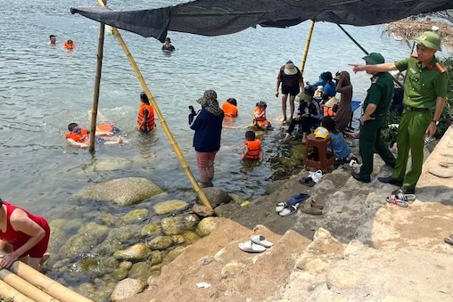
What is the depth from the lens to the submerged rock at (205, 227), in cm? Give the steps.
Opposite edges: (198, 235), (217, 218)
True size across the line of sight ≈ 36.7 cm
Size in the image = √((217 - 198)² + (235 - 218)²) = 25 px
Focal length ≈ 420 px
Depth = focal length · true size / size in the image = 420 · 36.7 / 25 = 616.6 cm
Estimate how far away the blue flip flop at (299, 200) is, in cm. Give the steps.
Opposite edges: (286, 203), (309, 195)
True size across the line of sight ≈ 34.7 cm
Size in the image = √((309 - 286)² + (203 - 195)²) = 24 px
Depth = focal length · true size / size in the image = 420 · 34.7 / 24 = 607.3 cm
